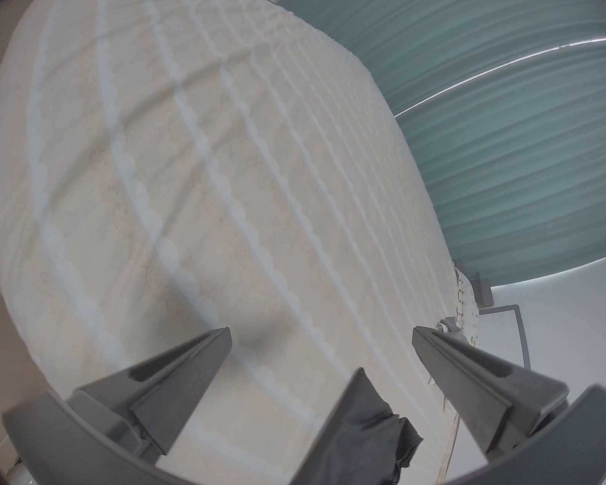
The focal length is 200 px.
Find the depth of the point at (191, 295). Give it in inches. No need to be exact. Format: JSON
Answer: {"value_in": 6}
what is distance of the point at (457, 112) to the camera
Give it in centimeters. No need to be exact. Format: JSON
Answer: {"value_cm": 97}
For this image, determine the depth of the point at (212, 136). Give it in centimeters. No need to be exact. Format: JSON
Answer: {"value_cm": 19}
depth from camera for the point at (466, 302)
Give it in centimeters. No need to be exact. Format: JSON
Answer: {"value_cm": 99}
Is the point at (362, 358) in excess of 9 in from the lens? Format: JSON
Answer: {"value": true}
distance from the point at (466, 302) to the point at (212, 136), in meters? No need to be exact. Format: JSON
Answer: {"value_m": 1.48}
